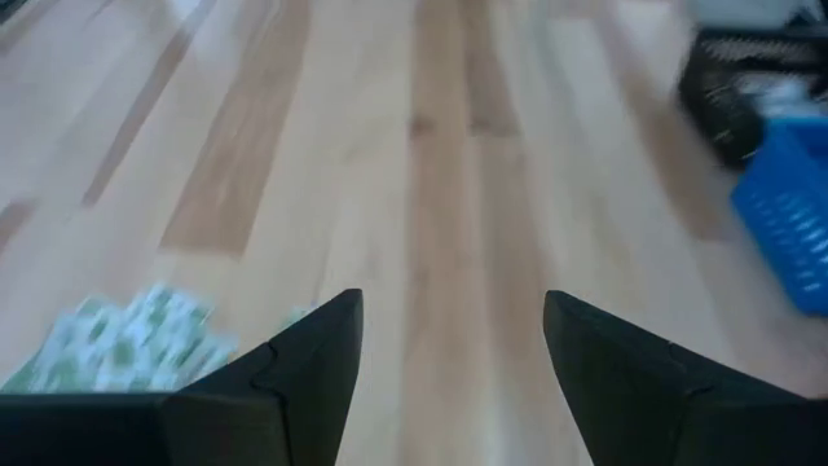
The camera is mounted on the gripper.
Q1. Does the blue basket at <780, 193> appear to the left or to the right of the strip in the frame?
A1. Right

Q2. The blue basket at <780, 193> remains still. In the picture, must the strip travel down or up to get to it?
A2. Down

